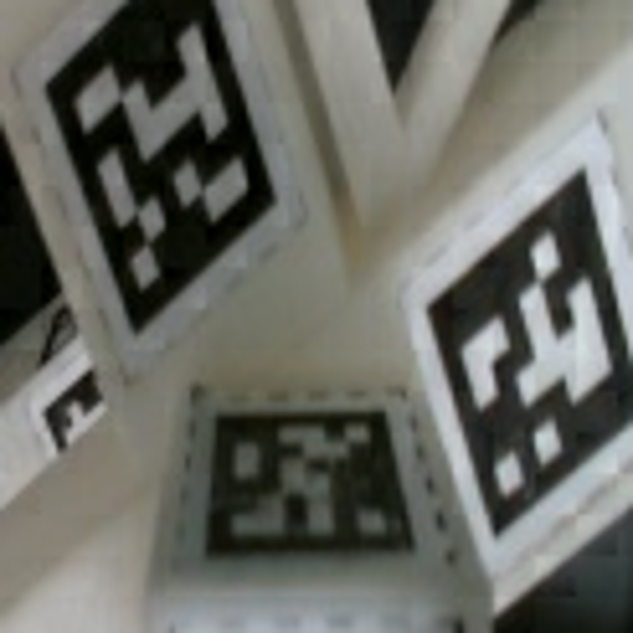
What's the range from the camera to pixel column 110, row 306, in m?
about 0.098 m
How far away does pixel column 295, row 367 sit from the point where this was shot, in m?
about 0.101 m
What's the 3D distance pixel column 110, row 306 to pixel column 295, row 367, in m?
about 0.023 m
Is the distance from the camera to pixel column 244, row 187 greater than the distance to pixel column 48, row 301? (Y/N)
N
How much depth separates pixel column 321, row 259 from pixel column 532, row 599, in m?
about 0.117 m
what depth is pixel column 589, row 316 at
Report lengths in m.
about 0.104 m
